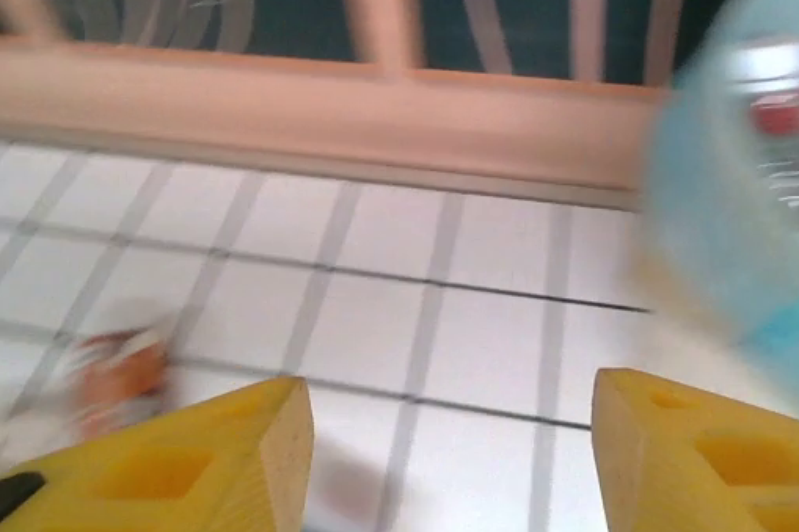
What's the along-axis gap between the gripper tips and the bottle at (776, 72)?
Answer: 173 mm
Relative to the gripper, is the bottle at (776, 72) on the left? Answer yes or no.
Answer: no
